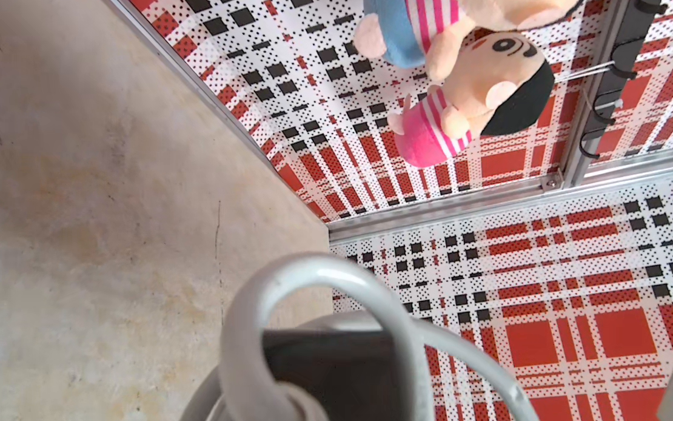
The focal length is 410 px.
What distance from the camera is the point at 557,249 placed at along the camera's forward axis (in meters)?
0.74

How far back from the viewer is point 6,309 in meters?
0.23

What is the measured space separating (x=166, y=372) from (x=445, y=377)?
0.54m

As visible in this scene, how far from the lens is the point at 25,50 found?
27.9 centimetres

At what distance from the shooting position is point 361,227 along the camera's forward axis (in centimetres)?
85.1

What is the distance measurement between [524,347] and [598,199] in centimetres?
28.9

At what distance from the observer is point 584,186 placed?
745 millimetres

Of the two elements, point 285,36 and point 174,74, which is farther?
point 285,36

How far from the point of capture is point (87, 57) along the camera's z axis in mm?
326

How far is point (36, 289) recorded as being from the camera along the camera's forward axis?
248mm

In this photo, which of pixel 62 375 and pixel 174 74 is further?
pixel 174 74

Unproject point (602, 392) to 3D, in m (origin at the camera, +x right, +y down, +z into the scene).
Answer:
(0.427, 0.275, 0.635)

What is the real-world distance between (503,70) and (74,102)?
373 mm

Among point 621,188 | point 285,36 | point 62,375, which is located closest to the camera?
point 62,375

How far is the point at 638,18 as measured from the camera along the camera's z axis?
41.5 cm

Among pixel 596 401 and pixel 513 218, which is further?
pixel 513 218

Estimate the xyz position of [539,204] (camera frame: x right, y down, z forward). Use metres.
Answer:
(0.385, -0.007, 0.774)

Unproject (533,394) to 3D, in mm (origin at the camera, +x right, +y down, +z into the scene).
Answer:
(330, 289, 664)

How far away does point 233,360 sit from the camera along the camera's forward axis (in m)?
0.07

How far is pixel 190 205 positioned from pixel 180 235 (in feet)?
0.12

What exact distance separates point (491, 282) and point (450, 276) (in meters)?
0.07

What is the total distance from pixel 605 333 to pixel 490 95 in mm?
489

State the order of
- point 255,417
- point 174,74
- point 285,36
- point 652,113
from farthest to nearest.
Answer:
point 652,113 → point 285,36 → point 174,74 → point 255,417
